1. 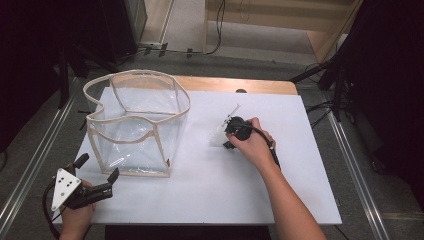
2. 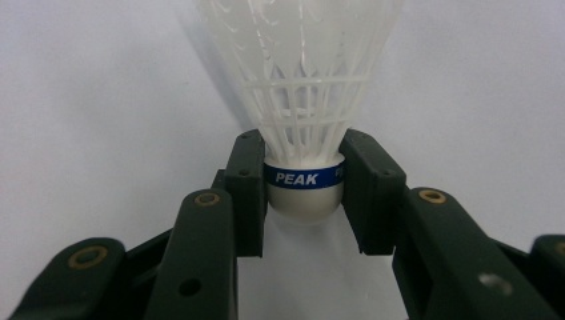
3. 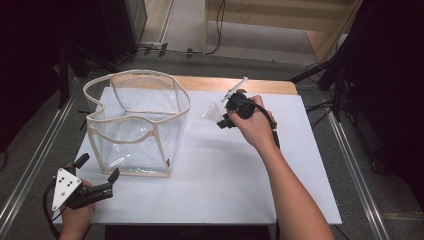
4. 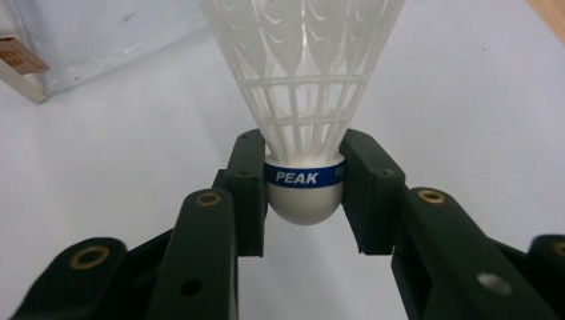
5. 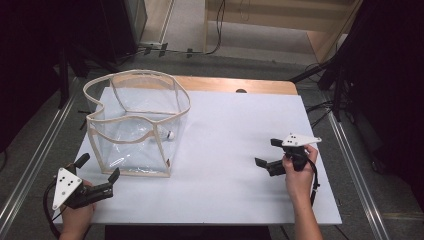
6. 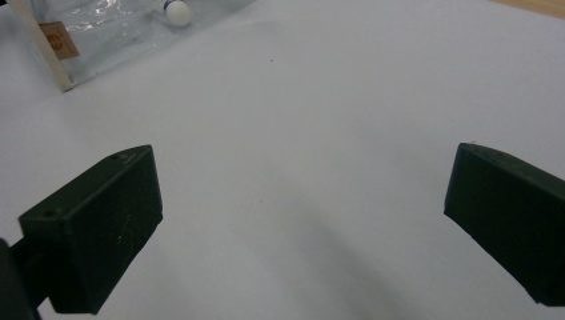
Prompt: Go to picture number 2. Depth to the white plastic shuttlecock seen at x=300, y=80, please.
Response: 79 mm

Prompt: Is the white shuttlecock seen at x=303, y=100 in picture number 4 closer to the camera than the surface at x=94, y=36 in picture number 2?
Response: Yes

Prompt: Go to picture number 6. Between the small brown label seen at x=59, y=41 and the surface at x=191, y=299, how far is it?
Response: 257 mm

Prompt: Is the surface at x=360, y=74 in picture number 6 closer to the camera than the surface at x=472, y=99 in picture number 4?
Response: No

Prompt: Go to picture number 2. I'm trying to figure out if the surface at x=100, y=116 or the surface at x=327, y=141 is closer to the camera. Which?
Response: The surface at x=327, y=141

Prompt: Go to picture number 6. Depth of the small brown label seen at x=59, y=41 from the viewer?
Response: 256 mm

